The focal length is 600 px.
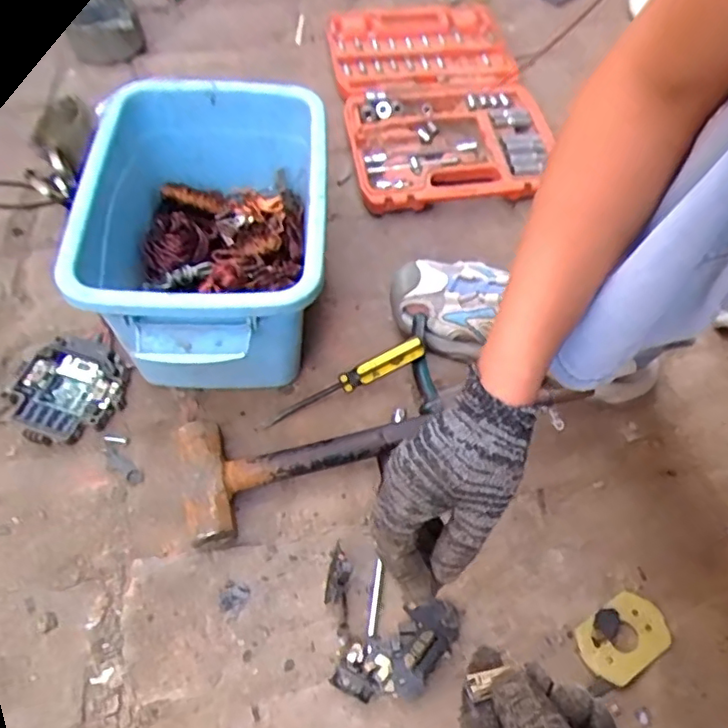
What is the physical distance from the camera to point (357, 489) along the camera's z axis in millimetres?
533

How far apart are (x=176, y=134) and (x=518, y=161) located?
394 millimetres

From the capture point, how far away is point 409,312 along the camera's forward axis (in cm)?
59.1

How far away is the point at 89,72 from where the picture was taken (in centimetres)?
89.9

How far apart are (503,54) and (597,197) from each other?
62.5cm

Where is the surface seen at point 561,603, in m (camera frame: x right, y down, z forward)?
(0.161, 0.195, 0.490)

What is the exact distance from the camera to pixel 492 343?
15.41 inches

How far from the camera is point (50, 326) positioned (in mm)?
613

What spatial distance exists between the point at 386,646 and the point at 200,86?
529mm

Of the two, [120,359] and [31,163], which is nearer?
[120,359]

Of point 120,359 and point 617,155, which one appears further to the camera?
point 120,359

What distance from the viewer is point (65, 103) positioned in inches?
29.12

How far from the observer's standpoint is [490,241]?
70.0 cm

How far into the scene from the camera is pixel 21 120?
0.783m

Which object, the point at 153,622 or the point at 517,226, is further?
the point at 517,226

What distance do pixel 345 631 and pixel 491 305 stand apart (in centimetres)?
30.7

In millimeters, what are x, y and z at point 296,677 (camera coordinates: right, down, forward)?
(-51, 237, 455)

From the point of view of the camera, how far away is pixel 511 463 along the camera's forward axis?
1.212ft

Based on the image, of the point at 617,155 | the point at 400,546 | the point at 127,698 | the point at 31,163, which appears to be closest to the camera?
the point at 617,155

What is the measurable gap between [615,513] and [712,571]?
8.8cm

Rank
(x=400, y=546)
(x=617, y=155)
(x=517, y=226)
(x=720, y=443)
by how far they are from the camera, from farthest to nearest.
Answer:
(x=517, y=226) → (x=720, y=443) → (x=400, y=546) → (x=617, y=155)

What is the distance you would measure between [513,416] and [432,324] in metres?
0.229

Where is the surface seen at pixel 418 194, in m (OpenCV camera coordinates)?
(0.064, -0.198, 0.703)
